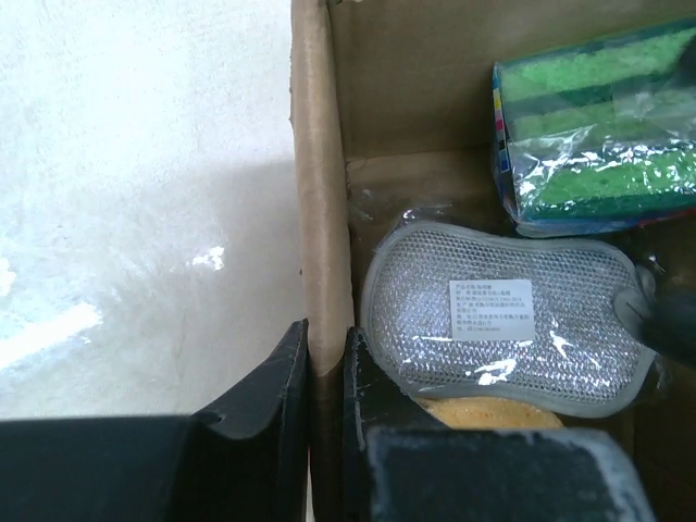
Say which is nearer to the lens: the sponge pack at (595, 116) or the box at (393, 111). The sponge pack.
